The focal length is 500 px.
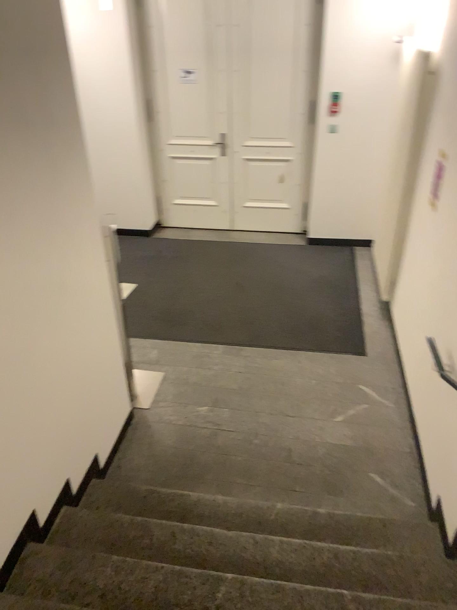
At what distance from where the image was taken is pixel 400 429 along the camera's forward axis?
339 centimetres

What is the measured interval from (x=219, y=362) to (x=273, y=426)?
800mm

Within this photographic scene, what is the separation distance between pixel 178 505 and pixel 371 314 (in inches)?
103

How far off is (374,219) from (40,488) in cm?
331

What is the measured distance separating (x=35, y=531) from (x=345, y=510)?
1.60m

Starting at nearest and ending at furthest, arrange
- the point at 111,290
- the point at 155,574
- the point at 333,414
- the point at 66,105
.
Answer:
1. the point at 155,574
2. the point at 66,105
3. the point at 111,290
4. the point at 333,414

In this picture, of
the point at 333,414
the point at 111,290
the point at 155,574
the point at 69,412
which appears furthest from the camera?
the point at 333,414

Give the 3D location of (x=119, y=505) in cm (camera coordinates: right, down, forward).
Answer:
(-58, 110, 268)

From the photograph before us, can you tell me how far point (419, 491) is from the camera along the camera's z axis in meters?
2.86

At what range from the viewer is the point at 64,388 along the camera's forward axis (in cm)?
251

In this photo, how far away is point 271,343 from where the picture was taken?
4219 mm

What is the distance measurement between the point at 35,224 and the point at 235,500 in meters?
1.81

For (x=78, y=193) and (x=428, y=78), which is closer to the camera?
(x=78, y=193)

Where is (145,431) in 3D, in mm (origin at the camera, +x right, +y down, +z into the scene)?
(-554, 894, 3396)

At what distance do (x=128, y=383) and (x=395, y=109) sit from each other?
9.01 feet

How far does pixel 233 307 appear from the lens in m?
4.72

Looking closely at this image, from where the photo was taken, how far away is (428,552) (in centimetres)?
246

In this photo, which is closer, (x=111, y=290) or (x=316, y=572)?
(x=316, y=572)

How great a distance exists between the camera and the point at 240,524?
2.60m

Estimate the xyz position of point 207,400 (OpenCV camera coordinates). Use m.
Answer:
(-0.15, 0.74, 3.67)

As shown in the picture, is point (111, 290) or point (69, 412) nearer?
point (69, 412)

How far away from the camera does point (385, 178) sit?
13.1 ft

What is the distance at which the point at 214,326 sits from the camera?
4.45 meters
